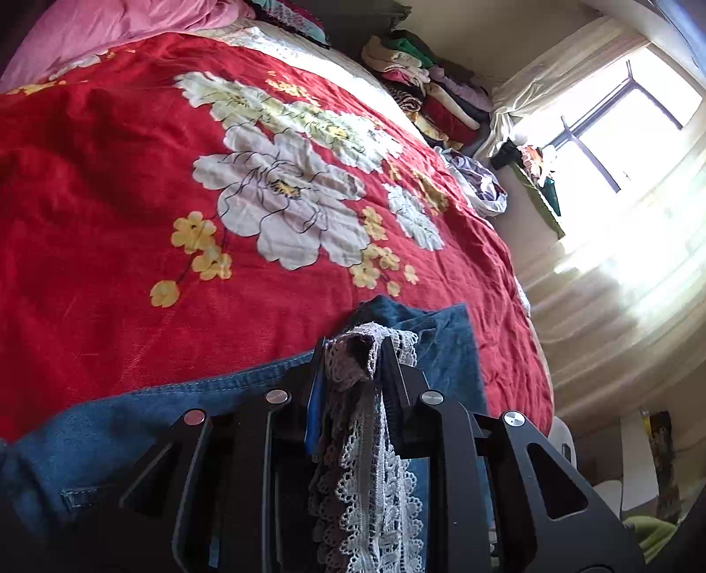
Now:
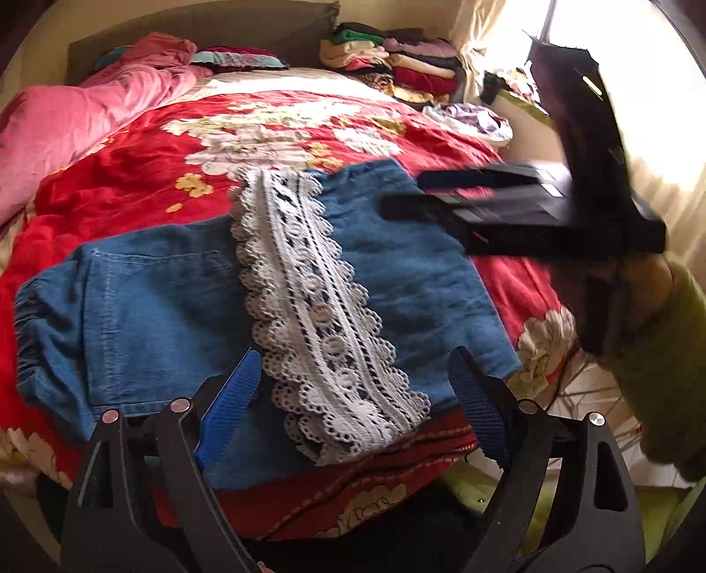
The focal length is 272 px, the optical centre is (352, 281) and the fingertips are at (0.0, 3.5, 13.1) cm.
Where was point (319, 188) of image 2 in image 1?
[414, 362]
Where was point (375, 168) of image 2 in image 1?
[454, 323]
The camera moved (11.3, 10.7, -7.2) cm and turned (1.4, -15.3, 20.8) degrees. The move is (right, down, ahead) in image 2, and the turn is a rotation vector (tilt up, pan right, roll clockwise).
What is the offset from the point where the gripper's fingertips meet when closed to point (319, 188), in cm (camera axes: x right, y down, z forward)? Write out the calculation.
Same point in image 1: (414, 362)
Lens distortion: small
Corrected for the turn = (414, 362) rotated by (-1.4, 15.3, -20.8) degrees = (527, 334)
Disparity in x = 527 - 319 = 208 px
Pixels from centre = 527 - 352 = 175 px
Depth = (focal length · move right - pixels from centre · move ahead) / disparity = (272 · 11.3 - 175 · (-7.2)) / 208 = (3073.6 - (-1260)) / 208 = 4333.6 / 208 = 20.8 cm
Right of the camera ≈ -2.6 cm
Down from the camera ≈ -7.4 cm
Offset = (right, down, depth) - fingertips = (-2.6, -7.4, 20.8) - (0.0, 3.5, 13.1) = (-2.6, -10.9, 7.7) cm
Is that point where the fingertips would close? no
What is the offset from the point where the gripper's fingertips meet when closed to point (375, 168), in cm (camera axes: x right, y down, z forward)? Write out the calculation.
Same point in image 1: (454, 323)
Lens distortion: small
Corrected for the turn = (454, 323) rotated by (-1.4, 15.3, -20.8) degrees = (559, 277)
Disparity in x = 559 - 375 = 184 px
Pixels from centre = 559 - 352 = 207 px
Depth = (focal length · move right - pixels from centre · move ahead) / disparity = (272 · 11.3 - 207 · (-7.2)) / 184 = (3073.6 - (-1490.4)) / 184 = 4564 / 184 = 24.8 cm
Right of the camera ≈ 2.3 cm
Down from the camera ≈ -10.9 cm
Offset = (right, down, depth) - fingertips = (2.3, -10.9, 24.8) - (0.0, 3.5, 13.1) = (2.3, -14.4, 11.7) cm
Is that point where the fingertips would close? no
